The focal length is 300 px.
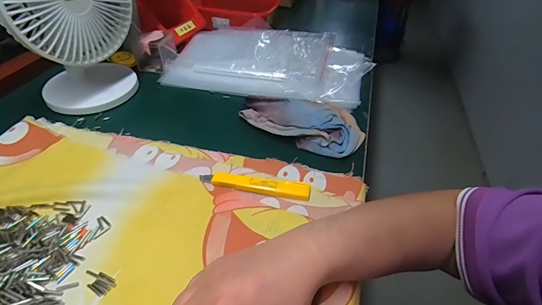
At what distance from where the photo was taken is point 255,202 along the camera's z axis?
339 mm

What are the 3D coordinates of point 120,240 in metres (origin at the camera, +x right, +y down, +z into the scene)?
(-0.147, 0.086, 0.299)

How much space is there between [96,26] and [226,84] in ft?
0.66

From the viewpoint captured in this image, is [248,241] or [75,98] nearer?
[248,241]

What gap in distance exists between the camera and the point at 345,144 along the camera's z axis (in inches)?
15.98

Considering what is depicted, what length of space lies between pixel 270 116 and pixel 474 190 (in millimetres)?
270

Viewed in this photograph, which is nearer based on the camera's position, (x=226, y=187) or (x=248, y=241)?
(x=248, y=241)

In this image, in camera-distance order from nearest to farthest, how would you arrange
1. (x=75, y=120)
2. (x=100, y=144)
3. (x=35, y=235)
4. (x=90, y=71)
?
(x=35, y=235) < (x=100, y=144) < (x=75, y=120) < (x=90, y=71)

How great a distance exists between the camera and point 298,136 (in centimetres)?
41.0

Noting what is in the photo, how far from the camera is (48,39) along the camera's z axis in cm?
37.1

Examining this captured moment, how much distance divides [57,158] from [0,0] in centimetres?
17.8

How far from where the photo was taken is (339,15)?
0.90 m

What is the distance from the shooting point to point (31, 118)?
40.9 centimetres

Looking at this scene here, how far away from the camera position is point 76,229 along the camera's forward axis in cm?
30.7

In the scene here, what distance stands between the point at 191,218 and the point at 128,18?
1.082 feet

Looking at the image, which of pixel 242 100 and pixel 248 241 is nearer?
pixel 248 241

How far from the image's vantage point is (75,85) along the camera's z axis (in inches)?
19.03

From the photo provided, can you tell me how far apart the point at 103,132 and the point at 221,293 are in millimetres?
314

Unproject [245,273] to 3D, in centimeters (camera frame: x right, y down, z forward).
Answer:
(-1.8, 8.6, 21.6)

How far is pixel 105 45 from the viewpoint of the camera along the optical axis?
43.6 centimetres

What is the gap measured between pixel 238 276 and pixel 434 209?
0.21m

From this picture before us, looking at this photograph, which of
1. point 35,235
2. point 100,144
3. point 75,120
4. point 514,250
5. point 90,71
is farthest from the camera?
point 90,71

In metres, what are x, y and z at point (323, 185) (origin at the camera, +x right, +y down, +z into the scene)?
(0.063, 0.039, 0.362)
